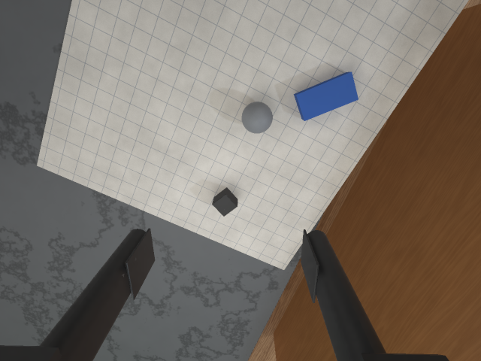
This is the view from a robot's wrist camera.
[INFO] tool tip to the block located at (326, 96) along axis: 0.263 metres
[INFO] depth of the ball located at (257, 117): 0.339 metres
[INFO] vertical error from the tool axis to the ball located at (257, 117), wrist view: up: 0.031 metres
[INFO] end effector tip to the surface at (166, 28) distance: 0.329 metres
